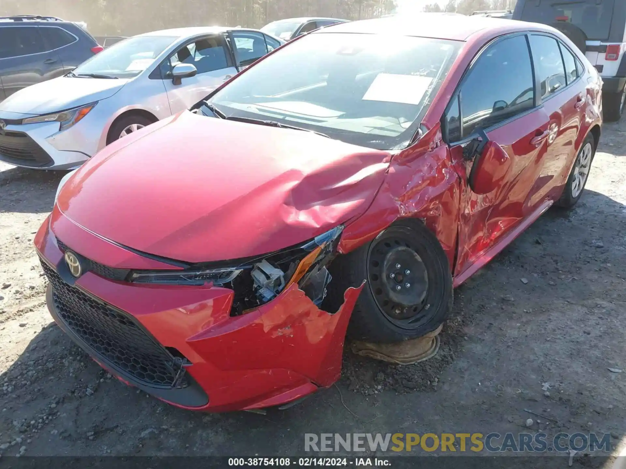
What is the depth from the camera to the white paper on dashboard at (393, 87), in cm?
274.2
